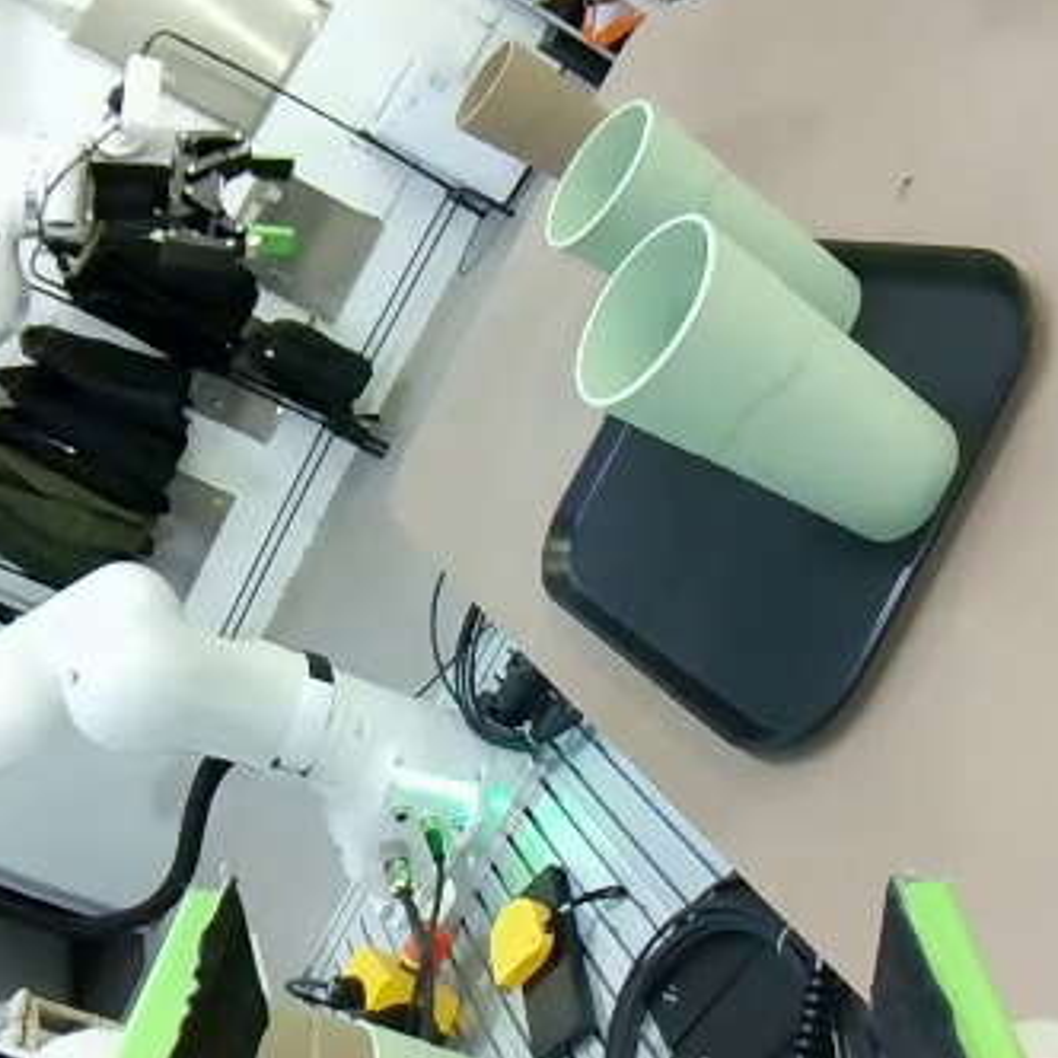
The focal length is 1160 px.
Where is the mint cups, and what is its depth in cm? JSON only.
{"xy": [772, 409], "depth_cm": 44.2}
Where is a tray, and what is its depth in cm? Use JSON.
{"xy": [788, 619], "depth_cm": 55.5}
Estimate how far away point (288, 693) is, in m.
0.95
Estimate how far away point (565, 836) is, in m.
0.91
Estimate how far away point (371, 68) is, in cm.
404.7
